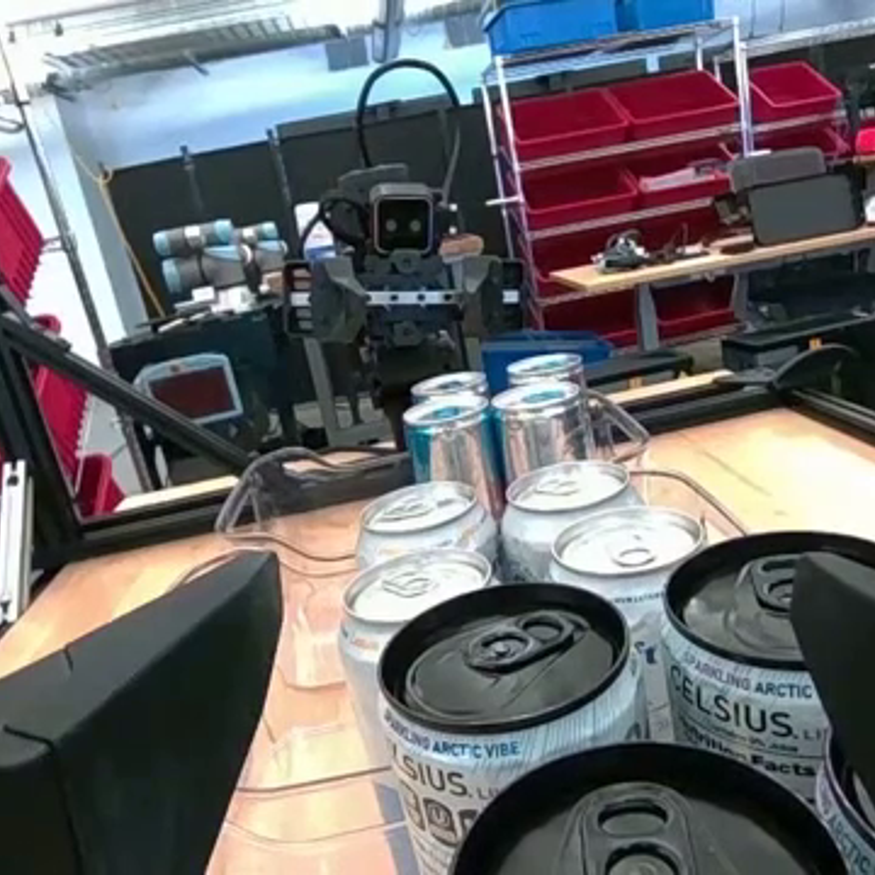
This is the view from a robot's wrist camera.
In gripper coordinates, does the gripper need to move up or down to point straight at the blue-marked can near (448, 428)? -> down
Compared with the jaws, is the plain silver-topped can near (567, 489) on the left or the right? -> right
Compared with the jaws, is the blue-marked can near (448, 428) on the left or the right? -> left
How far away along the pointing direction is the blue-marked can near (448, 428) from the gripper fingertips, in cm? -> 33.2
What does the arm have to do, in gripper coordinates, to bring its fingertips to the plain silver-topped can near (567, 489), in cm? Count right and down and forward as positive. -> [3.3, 8.6, 22.2]
